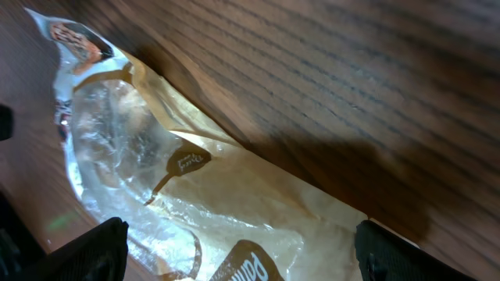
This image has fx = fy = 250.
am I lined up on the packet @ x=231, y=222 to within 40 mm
Yes.
